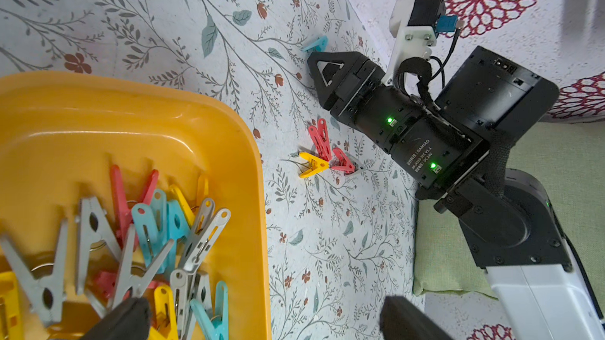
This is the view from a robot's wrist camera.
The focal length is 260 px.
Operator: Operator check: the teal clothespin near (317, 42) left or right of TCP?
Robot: Right.
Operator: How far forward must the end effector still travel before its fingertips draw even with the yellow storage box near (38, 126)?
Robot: 3.2 in.
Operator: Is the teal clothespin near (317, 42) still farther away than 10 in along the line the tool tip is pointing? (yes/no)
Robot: Yes.
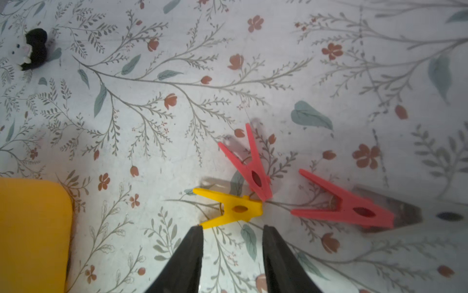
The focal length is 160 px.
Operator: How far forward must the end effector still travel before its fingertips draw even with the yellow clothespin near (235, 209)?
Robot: 1.0 in.
